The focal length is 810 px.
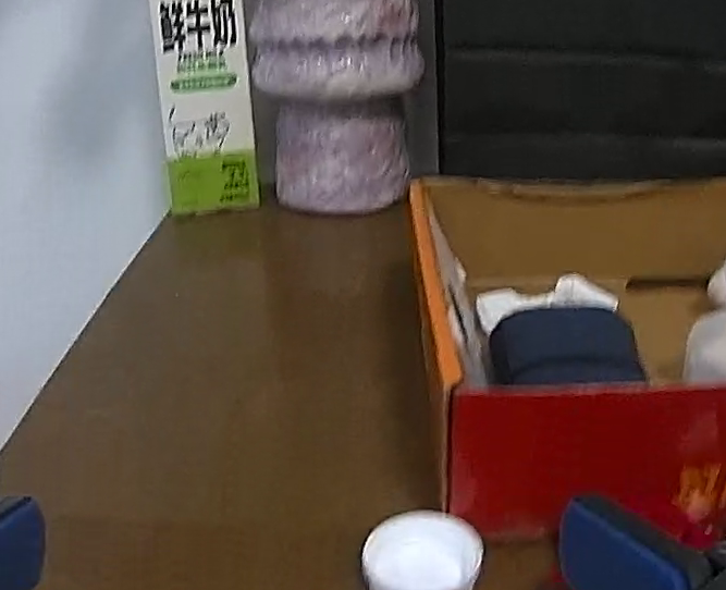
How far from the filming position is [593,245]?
1.590 feet

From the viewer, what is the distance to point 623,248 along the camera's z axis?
0.485 metres

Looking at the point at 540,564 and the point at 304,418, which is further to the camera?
the point at 304,418

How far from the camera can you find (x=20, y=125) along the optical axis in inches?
29.04

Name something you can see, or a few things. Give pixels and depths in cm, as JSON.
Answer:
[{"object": "white cap", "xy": [421, 569], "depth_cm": 26.7}, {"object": "milk carton", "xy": [204, 74], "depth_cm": 61.0}]

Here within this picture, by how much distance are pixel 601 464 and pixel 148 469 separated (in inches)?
7.71

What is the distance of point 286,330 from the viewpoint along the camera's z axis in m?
0.468

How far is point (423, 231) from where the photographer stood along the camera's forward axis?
398 mm

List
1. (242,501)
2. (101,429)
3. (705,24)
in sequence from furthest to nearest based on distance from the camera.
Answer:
(705,24) → (101,429) → (242,501)

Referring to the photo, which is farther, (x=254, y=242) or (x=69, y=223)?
(x=69, y=223)

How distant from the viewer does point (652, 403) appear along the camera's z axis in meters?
0.264

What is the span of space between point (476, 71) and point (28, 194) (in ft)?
1.521

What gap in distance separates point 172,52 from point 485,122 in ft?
0.808

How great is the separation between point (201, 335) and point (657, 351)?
25.8cm

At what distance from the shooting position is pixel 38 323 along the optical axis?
831 mm

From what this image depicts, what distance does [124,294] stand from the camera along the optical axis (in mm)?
520

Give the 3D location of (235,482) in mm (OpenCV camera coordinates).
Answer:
(-54, 81, 342)

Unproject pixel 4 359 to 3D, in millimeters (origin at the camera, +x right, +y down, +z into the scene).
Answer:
(-403, 73, 853)
